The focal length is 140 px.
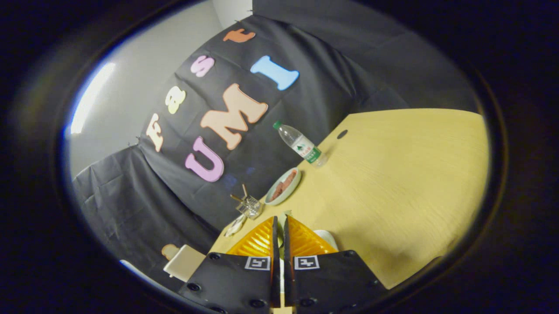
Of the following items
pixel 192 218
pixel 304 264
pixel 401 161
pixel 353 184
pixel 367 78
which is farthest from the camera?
pixel 192 218

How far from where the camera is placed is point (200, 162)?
3.051 feet

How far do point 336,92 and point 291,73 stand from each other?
0.305 metres

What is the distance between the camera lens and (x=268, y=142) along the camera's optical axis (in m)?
0.857

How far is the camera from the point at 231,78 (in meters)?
0.759

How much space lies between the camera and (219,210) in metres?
1.011

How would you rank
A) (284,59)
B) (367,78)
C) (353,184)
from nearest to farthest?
(353,184)
(367,78)
(284,59)

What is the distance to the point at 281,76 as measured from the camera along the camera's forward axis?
0.732 meters

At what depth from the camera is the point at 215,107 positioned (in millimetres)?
818

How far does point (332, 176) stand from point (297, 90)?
641 millimetres

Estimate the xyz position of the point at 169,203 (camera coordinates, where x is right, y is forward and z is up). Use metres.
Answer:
(-0.979, 0.887, -0.398)

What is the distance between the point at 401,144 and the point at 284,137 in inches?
14.71

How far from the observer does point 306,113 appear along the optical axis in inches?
30.63

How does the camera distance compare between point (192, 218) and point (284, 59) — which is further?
point (192, 218)

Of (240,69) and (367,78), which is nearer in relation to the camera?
(367,78)

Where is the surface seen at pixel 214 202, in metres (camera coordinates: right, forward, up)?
(-0.548, 0.998, -0.363)

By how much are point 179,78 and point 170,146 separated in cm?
70.7

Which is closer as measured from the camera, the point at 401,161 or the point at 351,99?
the point at 401,161

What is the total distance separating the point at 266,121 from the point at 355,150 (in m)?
0.587

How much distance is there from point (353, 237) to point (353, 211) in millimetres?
62

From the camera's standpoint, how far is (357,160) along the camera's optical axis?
351 mm

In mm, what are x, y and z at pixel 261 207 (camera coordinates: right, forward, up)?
(-104, 648, -246)

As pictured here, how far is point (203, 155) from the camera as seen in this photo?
914mm
